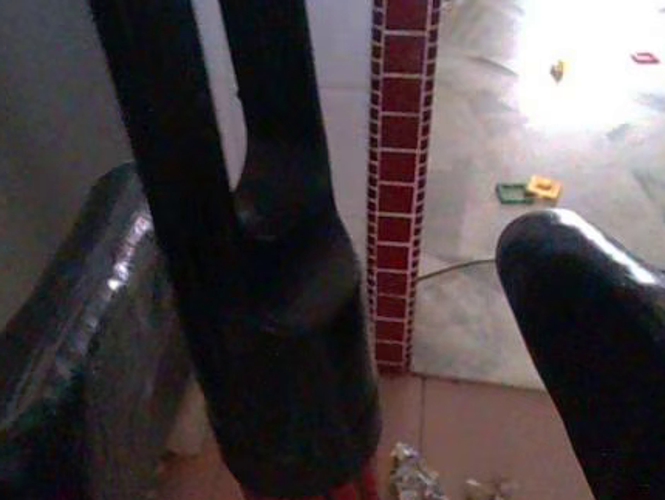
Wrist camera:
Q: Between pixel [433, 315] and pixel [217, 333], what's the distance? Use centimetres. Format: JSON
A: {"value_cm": 109.1}
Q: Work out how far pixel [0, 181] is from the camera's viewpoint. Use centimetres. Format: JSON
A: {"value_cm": 50.1}
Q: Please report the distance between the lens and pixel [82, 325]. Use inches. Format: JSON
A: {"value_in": 2.5}
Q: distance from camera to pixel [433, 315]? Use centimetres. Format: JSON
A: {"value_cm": 114.0}
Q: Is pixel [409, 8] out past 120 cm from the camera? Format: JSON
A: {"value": false}
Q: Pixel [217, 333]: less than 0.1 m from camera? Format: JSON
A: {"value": true}
